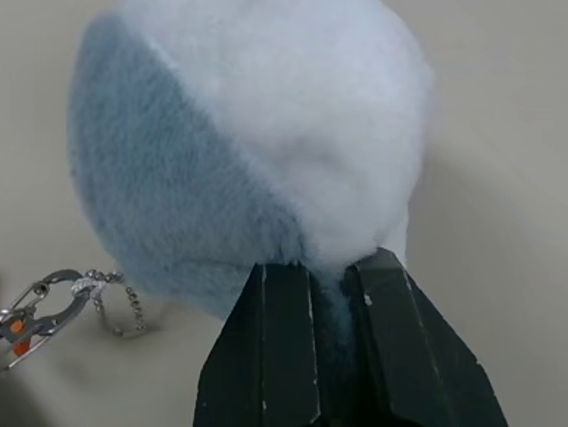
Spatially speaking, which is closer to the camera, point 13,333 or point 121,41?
point 121,41

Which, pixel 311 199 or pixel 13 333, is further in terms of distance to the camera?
pixel 13 333

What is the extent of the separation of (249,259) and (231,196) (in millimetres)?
10

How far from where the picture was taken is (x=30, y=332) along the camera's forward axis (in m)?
0.148

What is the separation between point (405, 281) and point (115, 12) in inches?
2.45

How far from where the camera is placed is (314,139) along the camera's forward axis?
8.4 cm

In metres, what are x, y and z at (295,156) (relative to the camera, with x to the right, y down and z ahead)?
(0.001, -0.008, 0.084)

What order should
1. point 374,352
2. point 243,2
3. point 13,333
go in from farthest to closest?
point 13,333, point 243,2, point 374,352

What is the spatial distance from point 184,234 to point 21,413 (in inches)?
3.42

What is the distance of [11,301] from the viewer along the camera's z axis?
0.156m

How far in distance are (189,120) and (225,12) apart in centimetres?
1.9

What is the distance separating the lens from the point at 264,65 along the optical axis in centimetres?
8.6

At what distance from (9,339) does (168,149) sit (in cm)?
9.0

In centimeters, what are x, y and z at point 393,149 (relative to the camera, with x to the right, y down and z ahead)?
(1.6, -1.0, 8.8)

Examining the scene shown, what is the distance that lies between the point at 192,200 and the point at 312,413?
1.59 inches

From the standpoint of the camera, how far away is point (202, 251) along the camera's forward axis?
0.093 m

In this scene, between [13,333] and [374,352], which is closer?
[374,352]

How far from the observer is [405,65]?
0.092 m

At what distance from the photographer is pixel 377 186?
8.7cm

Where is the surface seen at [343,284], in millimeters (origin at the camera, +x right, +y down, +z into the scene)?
(8, 10, 81)

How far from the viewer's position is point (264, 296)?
0.244 ft

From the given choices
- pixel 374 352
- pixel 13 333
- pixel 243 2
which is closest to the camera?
pixel 374 352

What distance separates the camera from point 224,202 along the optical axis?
0.284 ft
